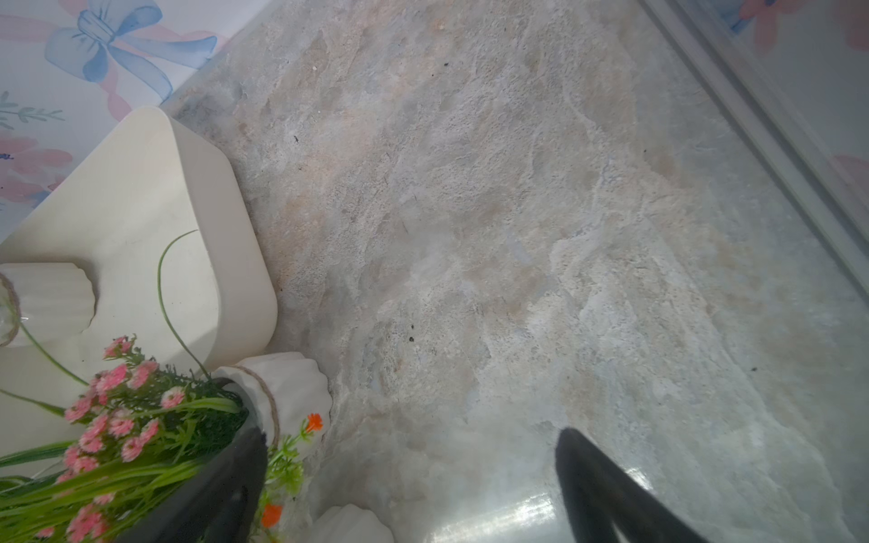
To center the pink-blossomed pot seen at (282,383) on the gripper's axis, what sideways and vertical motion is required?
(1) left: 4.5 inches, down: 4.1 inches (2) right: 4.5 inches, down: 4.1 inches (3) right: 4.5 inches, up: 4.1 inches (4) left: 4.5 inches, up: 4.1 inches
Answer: (1)
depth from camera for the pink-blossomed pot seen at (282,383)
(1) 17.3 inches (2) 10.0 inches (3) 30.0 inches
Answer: (2)
